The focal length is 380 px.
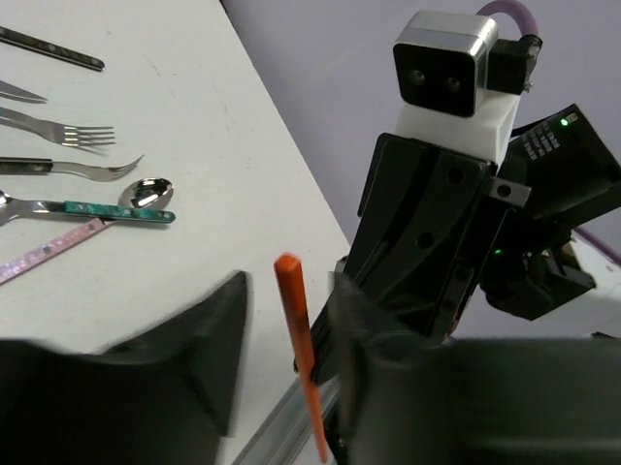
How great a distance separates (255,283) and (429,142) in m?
0.366

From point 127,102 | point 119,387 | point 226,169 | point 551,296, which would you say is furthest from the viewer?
point 226,169

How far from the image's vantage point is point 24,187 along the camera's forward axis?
336 millimetres

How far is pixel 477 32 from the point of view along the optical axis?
0.166 meters

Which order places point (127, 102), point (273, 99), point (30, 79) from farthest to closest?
point (273, 99)
point (127, 102)
point (30, 79)

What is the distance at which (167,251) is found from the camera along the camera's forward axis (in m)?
0.430

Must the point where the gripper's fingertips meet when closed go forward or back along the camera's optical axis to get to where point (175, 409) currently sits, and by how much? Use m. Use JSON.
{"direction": "back", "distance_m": 0.082}

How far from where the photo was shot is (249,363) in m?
0.462

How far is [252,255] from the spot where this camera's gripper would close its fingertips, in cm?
39.9

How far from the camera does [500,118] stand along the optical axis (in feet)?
0.598

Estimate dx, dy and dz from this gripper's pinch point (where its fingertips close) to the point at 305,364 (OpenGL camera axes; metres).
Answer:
(0.006, -0.038, -0.013)

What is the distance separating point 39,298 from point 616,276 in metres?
0.478

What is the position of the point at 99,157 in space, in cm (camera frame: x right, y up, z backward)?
(-21.9, 8.5, -40.6)

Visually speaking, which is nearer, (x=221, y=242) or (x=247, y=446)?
(x=247, y=446)

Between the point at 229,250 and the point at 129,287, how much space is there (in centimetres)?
15.4

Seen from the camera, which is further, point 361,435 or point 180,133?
point 180,133

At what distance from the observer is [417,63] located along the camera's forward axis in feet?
0.599

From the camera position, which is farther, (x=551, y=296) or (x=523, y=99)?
(x=523, y=99)

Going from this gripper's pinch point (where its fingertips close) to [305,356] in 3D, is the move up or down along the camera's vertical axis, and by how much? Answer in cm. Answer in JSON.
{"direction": "down", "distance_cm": 3.3}

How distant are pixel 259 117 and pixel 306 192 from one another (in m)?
0.163

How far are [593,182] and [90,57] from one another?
0.503m

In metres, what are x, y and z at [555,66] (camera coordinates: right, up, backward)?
(0.394, 0.266, -0.588)

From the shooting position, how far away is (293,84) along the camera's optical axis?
2.638 ft

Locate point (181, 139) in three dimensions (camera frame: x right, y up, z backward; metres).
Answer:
(-0.165, 0.131, -0.517)

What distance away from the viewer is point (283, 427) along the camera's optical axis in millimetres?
468

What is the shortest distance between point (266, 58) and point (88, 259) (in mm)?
624

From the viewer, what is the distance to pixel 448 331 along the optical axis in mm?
208
